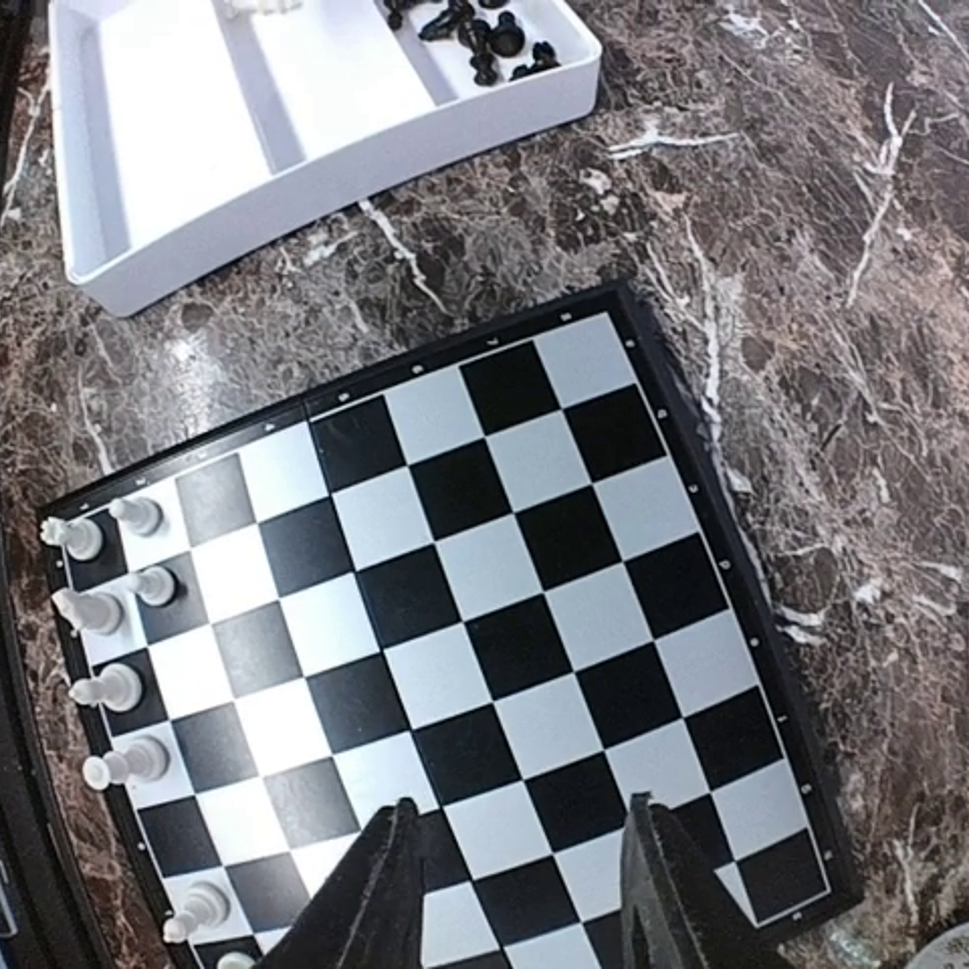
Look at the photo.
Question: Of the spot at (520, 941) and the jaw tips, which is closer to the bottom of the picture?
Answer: The spot at (520, 941).

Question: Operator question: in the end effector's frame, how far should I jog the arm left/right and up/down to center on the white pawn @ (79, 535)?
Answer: Left 7.3 inches; down 1.6 inches.

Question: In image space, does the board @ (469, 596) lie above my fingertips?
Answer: Yes.

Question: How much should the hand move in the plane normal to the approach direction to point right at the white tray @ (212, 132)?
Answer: Left 6.6 inches; up 4.9 inches.

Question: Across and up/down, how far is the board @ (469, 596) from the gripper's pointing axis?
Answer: Left 0.8 inches; down 2.3 inches.

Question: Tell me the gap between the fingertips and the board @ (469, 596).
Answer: Approx. 6.3 inches.

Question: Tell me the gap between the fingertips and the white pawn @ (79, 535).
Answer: Approx. 9.6 inches.

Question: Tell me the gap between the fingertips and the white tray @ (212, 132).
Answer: Approx. 14.5 inches.

